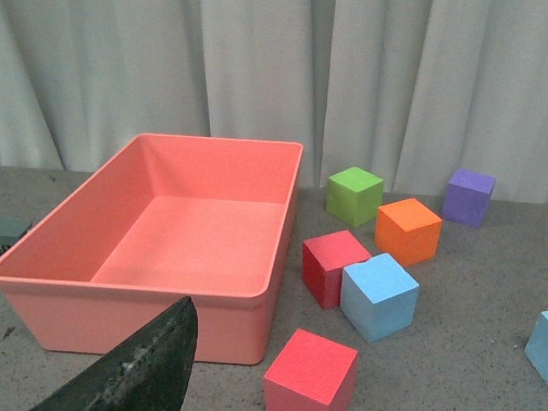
**In this image, how far are the gripper's fingertips from the resting blue block at pixel [377, 290]?**
33 cm

